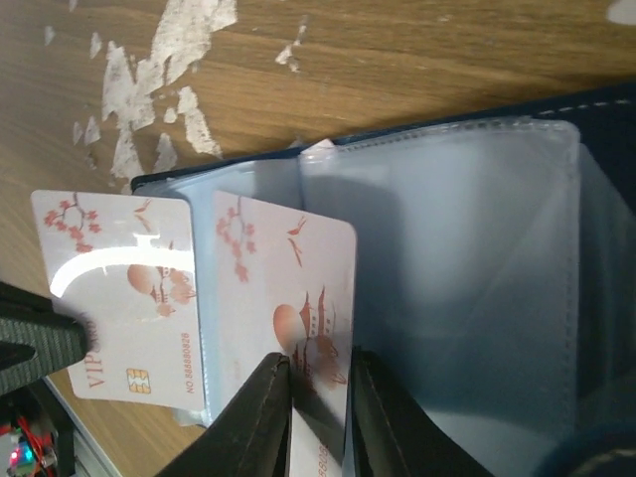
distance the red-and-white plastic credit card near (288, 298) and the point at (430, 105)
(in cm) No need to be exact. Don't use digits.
five centimetres
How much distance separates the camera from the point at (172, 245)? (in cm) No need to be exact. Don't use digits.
thirteen centimetres
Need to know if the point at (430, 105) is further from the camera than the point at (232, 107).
no
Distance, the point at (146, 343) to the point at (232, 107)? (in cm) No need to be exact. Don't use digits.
nine centimetres
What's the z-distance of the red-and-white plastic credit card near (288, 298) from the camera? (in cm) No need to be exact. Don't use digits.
nine centimetres
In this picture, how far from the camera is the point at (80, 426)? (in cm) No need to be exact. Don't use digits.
twenty-seven centimetres
